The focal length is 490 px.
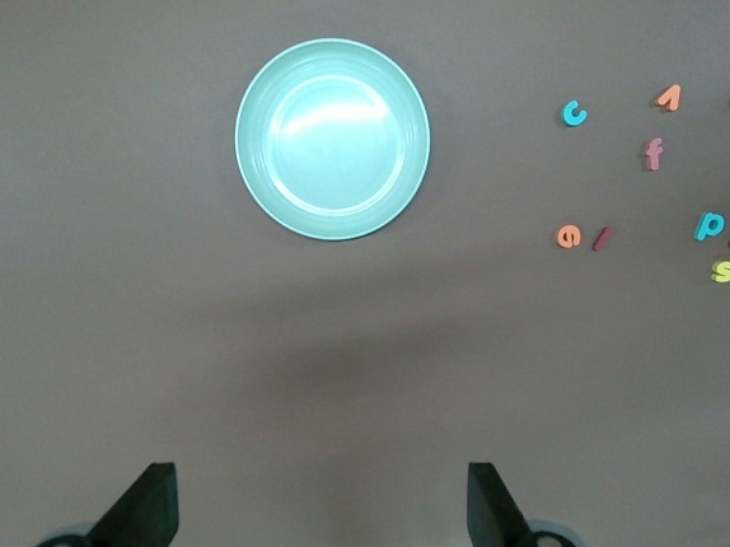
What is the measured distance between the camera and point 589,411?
59.8 centimetres

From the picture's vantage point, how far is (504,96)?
1.718ft

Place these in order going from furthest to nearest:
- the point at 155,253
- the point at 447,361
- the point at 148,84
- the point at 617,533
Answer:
the point at 617,533, the point at 447,361, the point at 155,253, the point at 148,84

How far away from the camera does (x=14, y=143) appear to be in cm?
50.9

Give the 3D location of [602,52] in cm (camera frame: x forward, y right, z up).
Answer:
(52.0, 24.7, 22.9)

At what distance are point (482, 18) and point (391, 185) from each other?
19.1cm

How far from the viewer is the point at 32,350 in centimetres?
55.2

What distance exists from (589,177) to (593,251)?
0.082 meters

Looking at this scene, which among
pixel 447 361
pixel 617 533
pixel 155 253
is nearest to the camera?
pixel 155 253

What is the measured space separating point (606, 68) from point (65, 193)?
0.588 meters

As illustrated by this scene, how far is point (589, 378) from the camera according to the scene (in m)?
0.590

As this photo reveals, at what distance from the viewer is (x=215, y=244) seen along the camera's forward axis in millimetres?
539

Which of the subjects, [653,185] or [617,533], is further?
[617,533]

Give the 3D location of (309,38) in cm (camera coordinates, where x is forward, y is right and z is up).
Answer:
(50.4, -5.6, 23.8)

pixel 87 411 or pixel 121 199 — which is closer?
pixel 121 199

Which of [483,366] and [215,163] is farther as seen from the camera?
[483,366]

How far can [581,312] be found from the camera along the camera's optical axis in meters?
0.574

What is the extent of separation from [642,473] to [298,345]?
46.4 centimetres

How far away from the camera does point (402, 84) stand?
495mm

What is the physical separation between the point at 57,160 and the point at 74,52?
0.111 metres

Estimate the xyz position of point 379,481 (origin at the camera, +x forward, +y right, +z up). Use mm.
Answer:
(604, 18, -259)

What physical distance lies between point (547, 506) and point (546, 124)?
1.535ft

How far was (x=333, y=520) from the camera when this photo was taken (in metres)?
0.613
